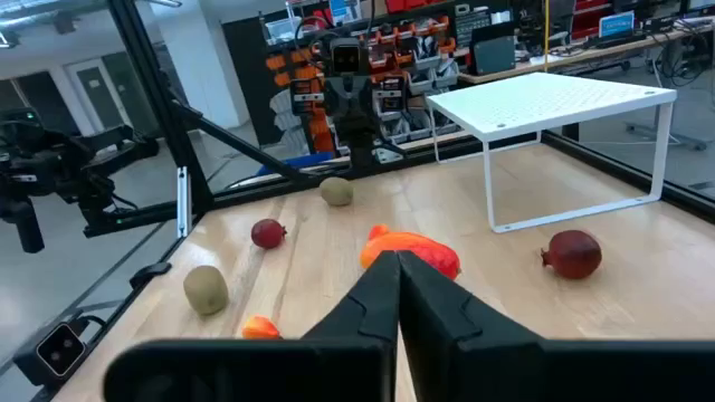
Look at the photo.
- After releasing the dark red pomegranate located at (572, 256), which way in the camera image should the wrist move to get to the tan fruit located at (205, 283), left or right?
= left
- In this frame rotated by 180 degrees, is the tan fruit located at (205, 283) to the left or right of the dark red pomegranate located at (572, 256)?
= right
